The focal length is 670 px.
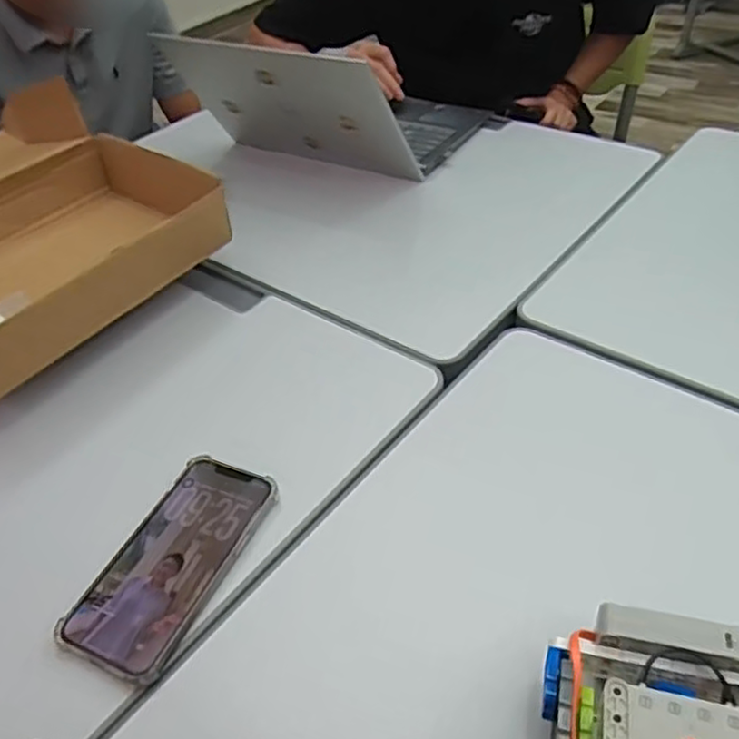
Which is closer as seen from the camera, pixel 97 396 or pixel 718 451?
pixel 718 451

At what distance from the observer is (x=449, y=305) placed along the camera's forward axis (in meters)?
0.783

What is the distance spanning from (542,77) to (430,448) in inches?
35.02

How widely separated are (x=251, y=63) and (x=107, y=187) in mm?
225

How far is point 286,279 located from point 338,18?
2.095 feet

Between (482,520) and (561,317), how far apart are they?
0.227 meters

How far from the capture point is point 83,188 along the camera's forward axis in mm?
770

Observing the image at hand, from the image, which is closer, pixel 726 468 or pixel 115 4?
pixel 726 468

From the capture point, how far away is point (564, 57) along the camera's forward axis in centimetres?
119.3

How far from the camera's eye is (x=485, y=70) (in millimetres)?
1162

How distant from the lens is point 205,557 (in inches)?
18.37

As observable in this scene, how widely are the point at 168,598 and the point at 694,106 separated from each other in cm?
275.3

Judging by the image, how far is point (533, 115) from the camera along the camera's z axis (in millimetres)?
1136

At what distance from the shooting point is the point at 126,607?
1.472 feet

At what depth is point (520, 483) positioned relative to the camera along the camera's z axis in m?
0.547

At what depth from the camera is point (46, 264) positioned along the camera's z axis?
76.4cm

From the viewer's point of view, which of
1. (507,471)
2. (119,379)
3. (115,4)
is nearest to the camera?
(507,471)

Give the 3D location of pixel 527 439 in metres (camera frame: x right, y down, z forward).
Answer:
(0.131, 0.059, 0.561)

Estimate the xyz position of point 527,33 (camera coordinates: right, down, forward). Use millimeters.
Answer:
(263, -561, 1120)

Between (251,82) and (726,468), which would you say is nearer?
(726,468)

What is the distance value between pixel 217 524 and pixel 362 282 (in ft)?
1.232

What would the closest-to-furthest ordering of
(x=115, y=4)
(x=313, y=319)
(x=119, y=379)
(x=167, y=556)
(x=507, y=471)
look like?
(x=167, y=556) < (x=507, y=471) < (x=119, y=379) < (x=313, y=319) < (x=115, y=4)

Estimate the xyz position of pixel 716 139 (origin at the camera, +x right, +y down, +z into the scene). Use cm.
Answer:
(45.5, -30.1, 88.1)
